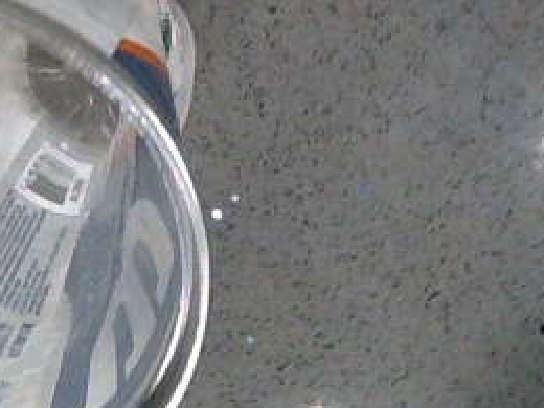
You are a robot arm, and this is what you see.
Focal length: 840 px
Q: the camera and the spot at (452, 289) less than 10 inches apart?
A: no
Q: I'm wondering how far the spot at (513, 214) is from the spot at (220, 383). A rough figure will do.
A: about 5 inches
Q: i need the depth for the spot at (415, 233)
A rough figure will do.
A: about 13 inches
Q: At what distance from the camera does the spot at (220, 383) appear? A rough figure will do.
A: about 14 inches
